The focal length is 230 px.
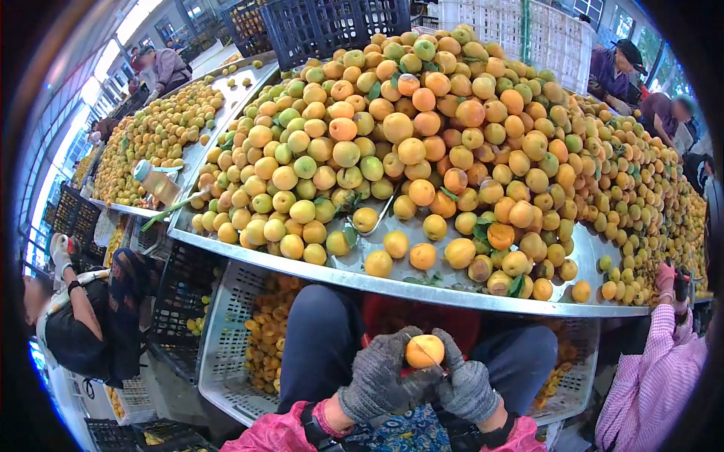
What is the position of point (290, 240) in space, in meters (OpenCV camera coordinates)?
(-0.146, 0.000, 0.408)

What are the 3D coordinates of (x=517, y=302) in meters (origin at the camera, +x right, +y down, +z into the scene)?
(0.254, 0.108, 0.336)

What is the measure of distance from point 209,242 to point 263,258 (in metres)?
0.168

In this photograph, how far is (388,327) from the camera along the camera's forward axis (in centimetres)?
78.9

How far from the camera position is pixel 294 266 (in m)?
0.402

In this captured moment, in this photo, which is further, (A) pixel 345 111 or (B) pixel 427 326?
(B) pixel 427 326

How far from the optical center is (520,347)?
0.310 meters

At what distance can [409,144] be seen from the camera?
389mm

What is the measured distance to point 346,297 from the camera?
40.7 cm

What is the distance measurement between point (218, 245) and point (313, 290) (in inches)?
10.27

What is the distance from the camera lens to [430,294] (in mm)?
358

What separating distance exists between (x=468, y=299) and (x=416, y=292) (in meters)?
0.090

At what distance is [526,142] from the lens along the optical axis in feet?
1.110

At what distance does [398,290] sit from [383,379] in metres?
0.156

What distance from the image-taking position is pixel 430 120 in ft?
1.260

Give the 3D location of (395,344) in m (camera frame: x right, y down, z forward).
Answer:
(0.030, 0.123, 0.256)

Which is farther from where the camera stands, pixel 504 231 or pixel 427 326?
pixel 427 326

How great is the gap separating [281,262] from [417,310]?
0.566m

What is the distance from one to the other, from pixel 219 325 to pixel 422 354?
64.7cm

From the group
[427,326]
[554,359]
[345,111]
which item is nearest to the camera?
[554,359]

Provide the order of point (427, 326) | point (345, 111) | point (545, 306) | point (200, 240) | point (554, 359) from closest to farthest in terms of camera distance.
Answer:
point (554, 359), point (545, 306), point (345, 111), point (200, 240), point (427, 326)

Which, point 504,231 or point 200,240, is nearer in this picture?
point 504,231

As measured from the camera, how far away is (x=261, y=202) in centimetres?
44.0
